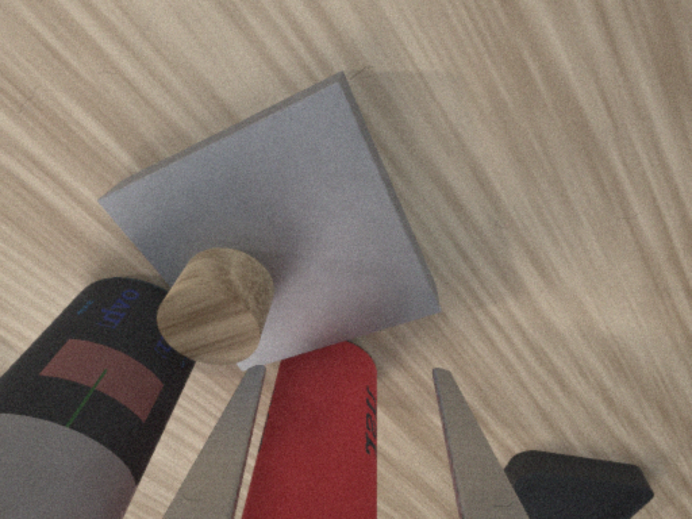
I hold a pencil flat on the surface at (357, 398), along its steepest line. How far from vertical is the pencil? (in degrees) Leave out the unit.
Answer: 0
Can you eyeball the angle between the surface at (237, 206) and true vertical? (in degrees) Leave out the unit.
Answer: 90
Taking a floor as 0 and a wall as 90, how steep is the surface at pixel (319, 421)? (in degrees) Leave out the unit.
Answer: 90
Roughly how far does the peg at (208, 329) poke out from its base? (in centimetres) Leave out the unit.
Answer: 2.7
